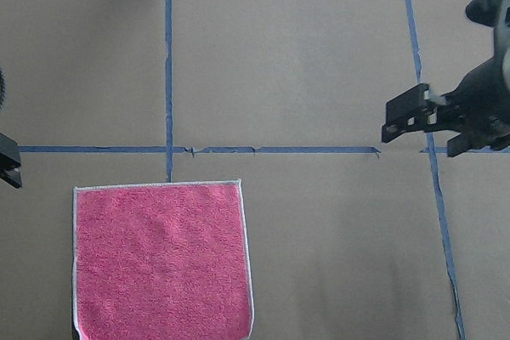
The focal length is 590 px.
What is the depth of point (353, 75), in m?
0.945
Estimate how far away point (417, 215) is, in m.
0.861
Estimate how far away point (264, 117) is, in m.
0.924
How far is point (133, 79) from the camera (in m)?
0.939
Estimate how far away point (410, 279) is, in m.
0.827
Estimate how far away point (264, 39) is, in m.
0.971
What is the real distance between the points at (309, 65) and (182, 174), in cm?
28.1
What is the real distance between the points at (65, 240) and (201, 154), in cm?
23.8
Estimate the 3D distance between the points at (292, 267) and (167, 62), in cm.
38.3
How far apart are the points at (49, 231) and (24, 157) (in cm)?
12.6
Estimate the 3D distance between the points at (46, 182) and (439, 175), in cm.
58.6
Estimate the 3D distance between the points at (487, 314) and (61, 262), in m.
0.593
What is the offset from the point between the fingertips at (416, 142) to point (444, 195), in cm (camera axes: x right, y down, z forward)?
9.9, 5.8, 14.9
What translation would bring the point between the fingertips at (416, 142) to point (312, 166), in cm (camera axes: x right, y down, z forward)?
-9.0, 1.3, 16.9
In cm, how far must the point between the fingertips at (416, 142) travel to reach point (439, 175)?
19.5
